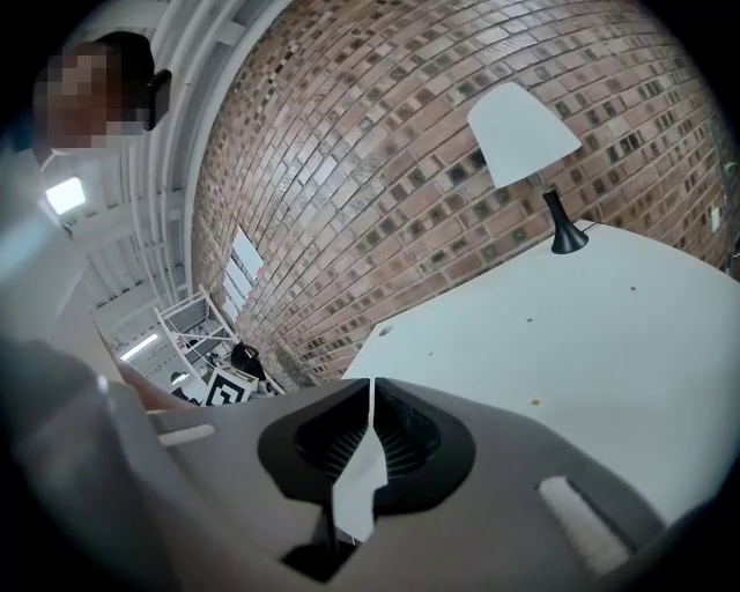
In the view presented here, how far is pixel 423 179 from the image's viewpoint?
17.50 inches

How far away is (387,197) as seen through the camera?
50.7 centimetres

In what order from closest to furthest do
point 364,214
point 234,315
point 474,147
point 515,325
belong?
point 515,325 < point 474,147 < point 364,214 < point 234,315

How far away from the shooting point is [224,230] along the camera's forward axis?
0.95 metres

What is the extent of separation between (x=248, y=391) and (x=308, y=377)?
1.32 m

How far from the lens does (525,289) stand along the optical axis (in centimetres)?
29.3

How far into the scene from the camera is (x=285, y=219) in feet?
2.31

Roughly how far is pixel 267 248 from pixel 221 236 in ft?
1.95

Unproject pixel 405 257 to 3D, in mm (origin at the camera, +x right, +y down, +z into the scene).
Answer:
(114, -124, 575)

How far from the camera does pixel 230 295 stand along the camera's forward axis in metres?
1.31

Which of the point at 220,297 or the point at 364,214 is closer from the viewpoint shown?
the point at 364,214

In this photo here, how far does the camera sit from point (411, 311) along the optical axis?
0.62m

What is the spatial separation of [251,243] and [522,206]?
1.23 metres

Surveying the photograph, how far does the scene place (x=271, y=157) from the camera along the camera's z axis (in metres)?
0.59

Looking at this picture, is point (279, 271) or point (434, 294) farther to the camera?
point (279, 271)

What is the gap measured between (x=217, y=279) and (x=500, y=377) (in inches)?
78.00

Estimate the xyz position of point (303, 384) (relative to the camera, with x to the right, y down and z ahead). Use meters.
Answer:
(-0.625, 0.835, 1.442)
